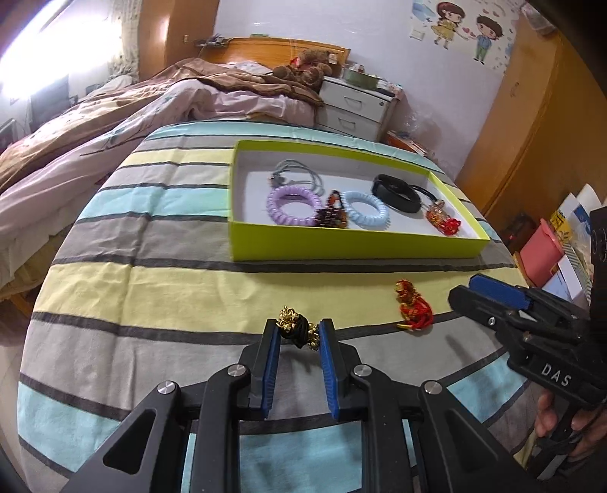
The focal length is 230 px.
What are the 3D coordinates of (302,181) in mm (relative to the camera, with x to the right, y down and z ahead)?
(2, -91, 242)

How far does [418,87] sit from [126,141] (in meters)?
1.670

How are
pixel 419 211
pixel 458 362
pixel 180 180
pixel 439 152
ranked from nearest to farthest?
pixel 458 362 → pixel 180 180 → pixel 419 211 → pixel 439 152

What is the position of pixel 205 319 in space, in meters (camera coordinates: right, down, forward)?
(-0.057, 0.032, 0.128)

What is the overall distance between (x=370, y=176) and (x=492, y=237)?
233 millimetres

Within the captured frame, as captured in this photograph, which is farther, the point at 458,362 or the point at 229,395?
the point at 458,362

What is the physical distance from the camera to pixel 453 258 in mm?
219

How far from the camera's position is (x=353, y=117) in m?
1.078

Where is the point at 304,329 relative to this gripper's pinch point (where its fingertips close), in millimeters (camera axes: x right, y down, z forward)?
(2, 0, -9)

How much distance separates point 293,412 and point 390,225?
192 mm

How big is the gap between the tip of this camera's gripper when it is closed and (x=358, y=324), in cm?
4.3

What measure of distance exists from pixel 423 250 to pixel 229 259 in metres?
0.164

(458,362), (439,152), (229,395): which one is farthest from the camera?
(439,152)

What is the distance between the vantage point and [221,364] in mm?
114

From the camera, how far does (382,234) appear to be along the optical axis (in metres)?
0.161

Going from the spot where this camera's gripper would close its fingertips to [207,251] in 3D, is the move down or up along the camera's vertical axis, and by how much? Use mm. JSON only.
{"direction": "up", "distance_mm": 45}

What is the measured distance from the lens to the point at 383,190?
9.55 inches

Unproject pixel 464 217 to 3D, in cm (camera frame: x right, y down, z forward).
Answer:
(21.3, -6.3, 24.5)

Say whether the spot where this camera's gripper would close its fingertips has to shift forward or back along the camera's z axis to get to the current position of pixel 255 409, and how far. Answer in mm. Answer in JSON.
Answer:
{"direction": "back", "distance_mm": 65}

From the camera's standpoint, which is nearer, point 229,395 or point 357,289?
point 229,395

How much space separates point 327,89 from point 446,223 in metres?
1.207

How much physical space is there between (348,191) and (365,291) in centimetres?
11.6

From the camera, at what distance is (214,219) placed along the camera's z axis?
0.181 m

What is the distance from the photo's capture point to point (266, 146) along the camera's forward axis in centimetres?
23.8

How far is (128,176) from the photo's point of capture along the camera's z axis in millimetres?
198

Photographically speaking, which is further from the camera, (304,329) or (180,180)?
(180,180)

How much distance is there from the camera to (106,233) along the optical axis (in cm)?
14.2
